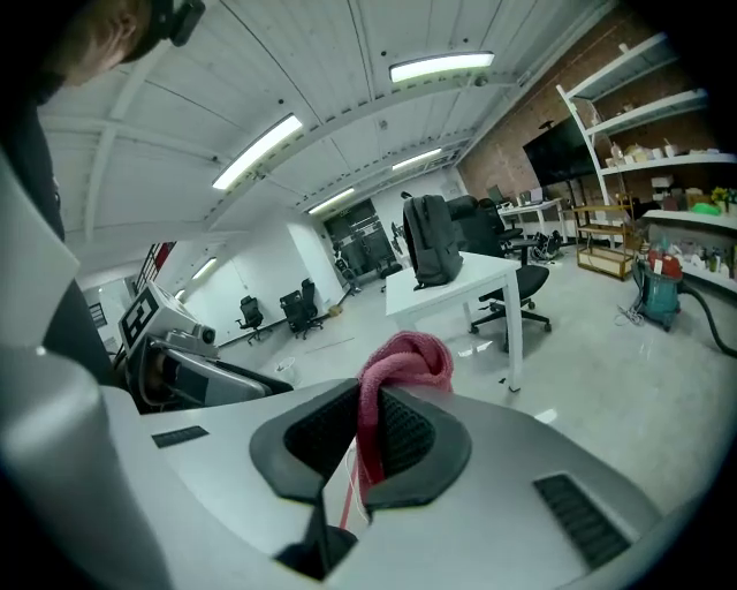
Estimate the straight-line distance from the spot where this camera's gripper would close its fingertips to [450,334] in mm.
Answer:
1757

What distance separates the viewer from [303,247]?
13.081ft

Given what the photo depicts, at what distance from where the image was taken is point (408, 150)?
345.8 centimetres

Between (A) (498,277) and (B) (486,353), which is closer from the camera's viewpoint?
(A) (498,277)

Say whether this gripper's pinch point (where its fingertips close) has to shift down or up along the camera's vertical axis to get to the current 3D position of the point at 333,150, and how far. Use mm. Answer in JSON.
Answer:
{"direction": "up", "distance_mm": 2587}

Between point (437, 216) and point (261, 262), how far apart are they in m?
4.33

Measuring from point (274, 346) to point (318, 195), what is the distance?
3788mm

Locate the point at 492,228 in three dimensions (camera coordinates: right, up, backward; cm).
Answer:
(115.9, 58.4, -133.5)

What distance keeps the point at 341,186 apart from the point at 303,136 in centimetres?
212.0

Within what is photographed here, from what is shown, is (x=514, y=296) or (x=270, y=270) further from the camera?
(x=270, y=270)

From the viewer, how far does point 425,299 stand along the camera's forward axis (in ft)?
2.34

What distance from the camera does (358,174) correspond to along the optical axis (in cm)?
380.8

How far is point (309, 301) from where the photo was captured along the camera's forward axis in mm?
3751

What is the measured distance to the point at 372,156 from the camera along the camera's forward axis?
3.31m

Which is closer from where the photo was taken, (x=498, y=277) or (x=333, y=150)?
(x=498, y=277)

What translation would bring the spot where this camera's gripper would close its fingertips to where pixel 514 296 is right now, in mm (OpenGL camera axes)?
(673, 35, -535)

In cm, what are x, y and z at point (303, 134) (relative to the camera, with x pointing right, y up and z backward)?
(-86.0, 221.1, -186.0)

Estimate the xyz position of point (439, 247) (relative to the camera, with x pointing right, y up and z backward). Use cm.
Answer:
(32.5, 20.0, -71.9)

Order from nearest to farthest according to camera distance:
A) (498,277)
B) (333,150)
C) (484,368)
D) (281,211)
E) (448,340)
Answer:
(498,277) < (484,368) < (448,340) < (333,150) < (281,211)

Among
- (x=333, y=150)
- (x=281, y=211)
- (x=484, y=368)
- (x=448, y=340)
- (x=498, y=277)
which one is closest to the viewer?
(x=498, y=277)

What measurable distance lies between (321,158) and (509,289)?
11.473ft

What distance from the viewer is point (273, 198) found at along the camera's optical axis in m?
3.21

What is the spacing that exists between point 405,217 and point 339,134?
8.662ft

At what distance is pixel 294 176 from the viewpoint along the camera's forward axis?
2.86 metres

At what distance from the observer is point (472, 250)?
4.364 feet

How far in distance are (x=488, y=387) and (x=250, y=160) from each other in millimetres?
2934

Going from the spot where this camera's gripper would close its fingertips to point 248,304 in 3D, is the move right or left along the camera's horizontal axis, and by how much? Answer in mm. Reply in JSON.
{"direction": "left", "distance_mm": 3085}
